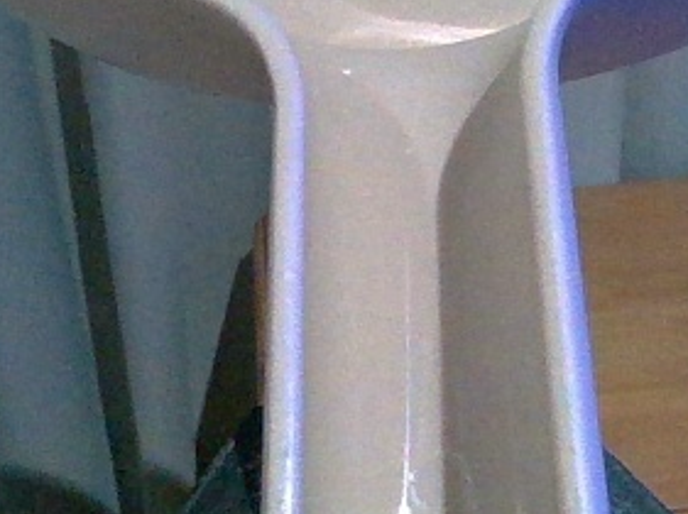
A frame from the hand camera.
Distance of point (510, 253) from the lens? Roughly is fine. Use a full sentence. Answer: The estimated depth of point (510, 253) from the camera is 87 millimeters.
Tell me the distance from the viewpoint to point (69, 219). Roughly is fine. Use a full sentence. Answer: The camera sees point (69, 219) at a depth of 832 millimeters.
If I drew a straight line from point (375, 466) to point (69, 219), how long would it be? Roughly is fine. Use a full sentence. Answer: Measured point to point, point (375, 466) and point (69, 219) are 779 millimeters apart.
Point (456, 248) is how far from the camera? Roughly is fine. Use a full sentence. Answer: In camera coordinates, point (456, 248) has a depth of 101 millimeters.
